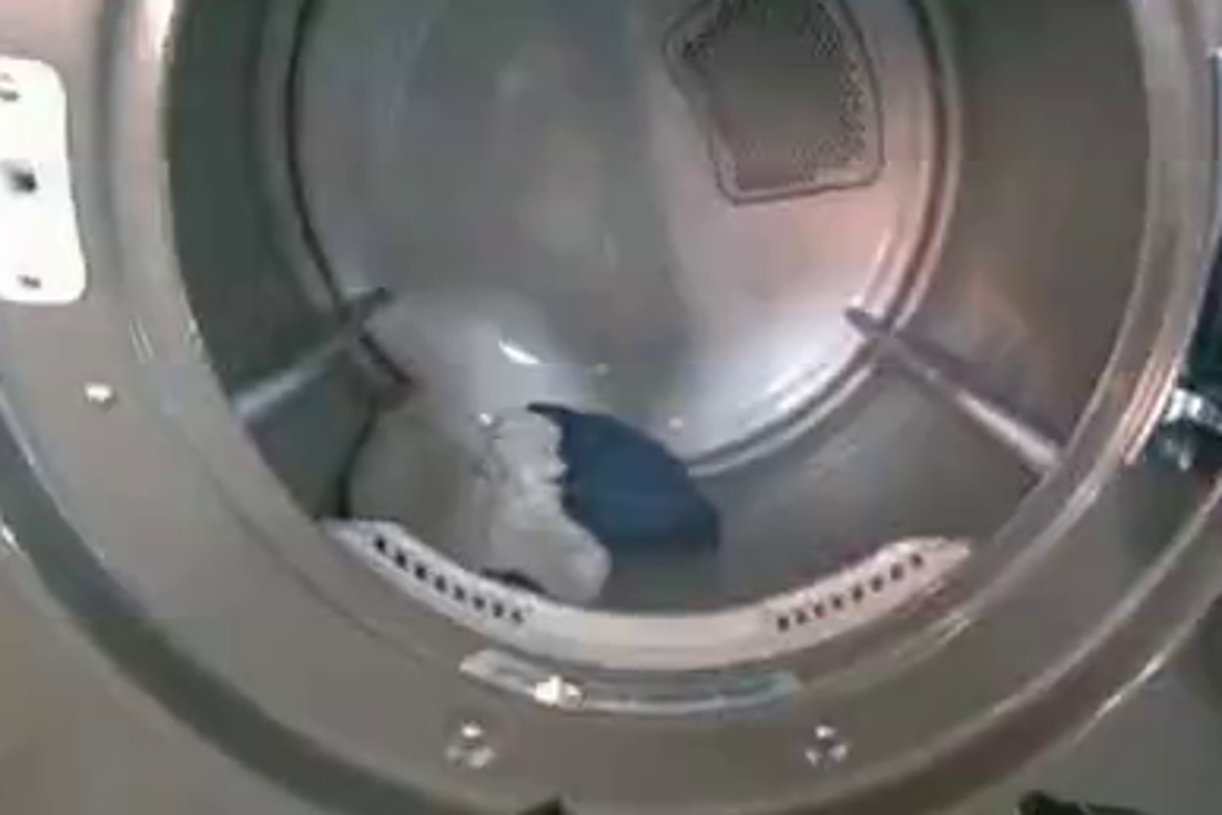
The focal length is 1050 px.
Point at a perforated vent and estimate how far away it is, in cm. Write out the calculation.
Position in the image: (768, 52)
Opposite edges: (695, 110), (862, 42)
Size in pixels = √((862 − 695)² + (110 − 42)²) = 180 px
Physical size ≈ 1.4 cm
Distance = focal length × physical size ÷ size in pixels = 1050 × 1.4 ÷ 180 = 8.2 cm
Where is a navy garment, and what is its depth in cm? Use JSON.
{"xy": [633, 497], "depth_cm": 8.0}
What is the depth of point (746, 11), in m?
0.082
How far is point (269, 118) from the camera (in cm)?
7.7
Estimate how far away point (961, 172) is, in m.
0.084
